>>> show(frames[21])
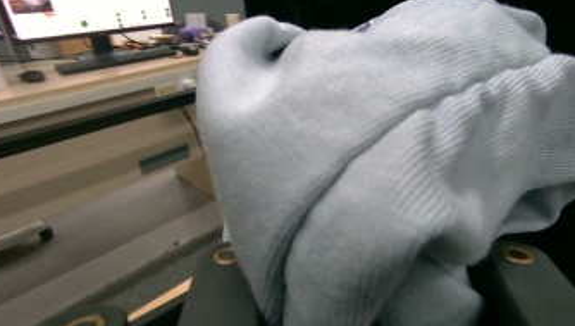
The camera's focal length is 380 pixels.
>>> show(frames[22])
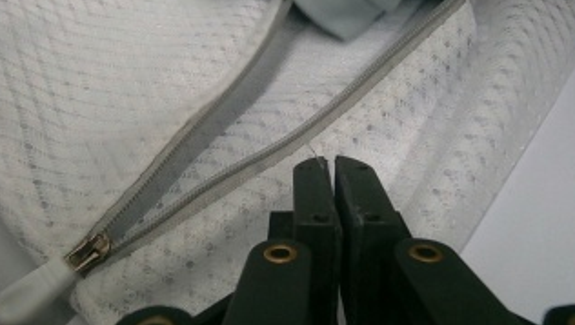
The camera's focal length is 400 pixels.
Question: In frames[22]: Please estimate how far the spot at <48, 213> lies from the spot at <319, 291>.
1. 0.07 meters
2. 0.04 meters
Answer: 1

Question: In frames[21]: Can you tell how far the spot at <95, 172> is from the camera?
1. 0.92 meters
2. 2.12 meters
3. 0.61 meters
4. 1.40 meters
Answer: 4

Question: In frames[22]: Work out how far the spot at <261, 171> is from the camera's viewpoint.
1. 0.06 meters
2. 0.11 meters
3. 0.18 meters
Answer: 2

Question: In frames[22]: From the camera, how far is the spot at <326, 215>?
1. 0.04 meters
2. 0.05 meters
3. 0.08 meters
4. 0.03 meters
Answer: 3

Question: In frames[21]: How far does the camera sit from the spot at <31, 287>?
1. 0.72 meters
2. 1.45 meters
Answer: 2

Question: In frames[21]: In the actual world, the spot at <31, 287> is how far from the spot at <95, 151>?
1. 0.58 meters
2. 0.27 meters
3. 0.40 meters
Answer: 1

